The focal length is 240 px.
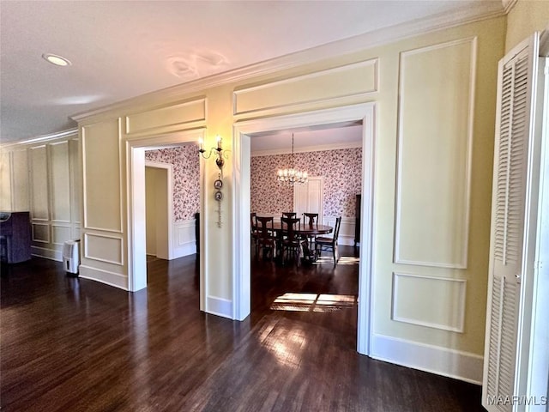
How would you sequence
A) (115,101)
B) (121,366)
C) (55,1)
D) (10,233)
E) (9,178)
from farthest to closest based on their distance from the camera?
(9,178) > (10,233) > (115,101) > (121,366) > (55,1)

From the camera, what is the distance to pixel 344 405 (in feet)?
5.40

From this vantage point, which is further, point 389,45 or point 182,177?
point 182,177

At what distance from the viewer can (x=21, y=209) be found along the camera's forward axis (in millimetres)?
6125

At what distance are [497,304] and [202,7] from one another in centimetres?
282

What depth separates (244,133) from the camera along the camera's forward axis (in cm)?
266

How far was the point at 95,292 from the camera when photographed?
361cm

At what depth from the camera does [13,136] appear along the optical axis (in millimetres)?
5426

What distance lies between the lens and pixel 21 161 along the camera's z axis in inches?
237

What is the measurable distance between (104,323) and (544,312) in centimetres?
377

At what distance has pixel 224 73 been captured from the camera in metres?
2.64

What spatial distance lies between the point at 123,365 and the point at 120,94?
320cm

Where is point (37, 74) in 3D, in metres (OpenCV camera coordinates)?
(-2.63, -1.46, 2.66)

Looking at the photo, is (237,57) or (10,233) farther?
(10,233)

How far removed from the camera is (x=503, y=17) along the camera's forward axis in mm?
1704

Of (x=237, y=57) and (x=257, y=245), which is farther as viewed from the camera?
(x=257, y=245)

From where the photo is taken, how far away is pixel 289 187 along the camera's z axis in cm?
777

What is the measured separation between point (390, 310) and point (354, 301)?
4.05 feet

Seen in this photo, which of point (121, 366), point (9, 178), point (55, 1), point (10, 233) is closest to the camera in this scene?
point (55, 1)

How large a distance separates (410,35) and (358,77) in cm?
47

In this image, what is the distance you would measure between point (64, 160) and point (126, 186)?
2.93 metres

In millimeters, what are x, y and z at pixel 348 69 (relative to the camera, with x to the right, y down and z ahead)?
(670, -1235, 2166)

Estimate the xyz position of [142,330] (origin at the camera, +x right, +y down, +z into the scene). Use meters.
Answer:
(-1.43, 1.35, 2.60)
